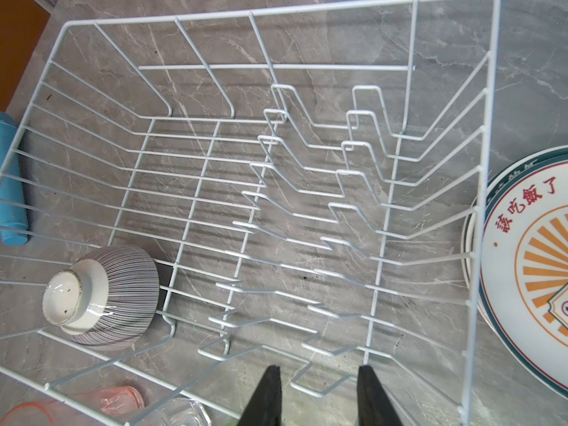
With respect to the gripper tips, the lateral displacement of the small striped bowl at (101, 297) is 22.1 cm to the left.
The range from the camera to the small striped bowl at (101, 297) is 26.5 cm.
